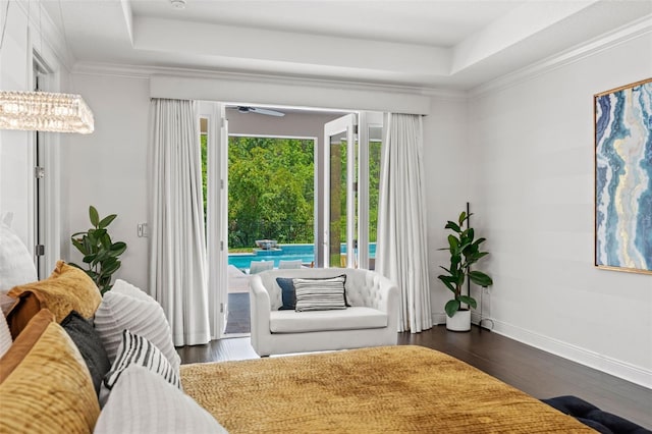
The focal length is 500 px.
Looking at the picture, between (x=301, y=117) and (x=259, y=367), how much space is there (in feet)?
22.8

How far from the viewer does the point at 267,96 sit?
17.3ft

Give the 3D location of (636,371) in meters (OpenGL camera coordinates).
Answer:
(2.39, -1.19, -3.87)

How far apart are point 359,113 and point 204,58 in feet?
6.27

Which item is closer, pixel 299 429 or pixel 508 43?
pixel 299 429

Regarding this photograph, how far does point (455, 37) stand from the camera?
4.98m

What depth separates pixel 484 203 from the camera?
5.84 metres

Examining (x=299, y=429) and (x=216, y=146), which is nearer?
(x=299, y=429)

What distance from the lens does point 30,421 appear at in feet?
2.76

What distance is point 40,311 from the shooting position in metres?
1.49

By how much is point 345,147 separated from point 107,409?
5234 millimetres

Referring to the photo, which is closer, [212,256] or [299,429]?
[299,429]

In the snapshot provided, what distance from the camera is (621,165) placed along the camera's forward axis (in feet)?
13.1

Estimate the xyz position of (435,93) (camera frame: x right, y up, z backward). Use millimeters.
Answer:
(1299, 1469, -5965)

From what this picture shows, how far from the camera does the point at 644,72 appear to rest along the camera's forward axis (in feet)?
12.6

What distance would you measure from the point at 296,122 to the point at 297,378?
277 inches

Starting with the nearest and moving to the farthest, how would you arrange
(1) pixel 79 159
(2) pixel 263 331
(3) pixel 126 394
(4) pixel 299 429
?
1. (3) pixel 126 394
2. (4) pixel 299 429
3. (2) pixel 263 331
4. (1) pixel 79 159

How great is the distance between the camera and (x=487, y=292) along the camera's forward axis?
573cm

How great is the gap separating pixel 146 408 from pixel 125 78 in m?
4.64

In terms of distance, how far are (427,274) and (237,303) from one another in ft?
9.79

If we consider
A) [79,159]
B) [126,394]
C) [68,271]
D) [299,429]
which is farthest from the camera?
[79,159]

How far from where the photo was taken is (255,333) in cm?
416

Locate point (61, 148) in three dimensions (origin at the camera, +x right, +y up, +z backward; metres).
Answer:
(-2.38, 0.62, -4.53)
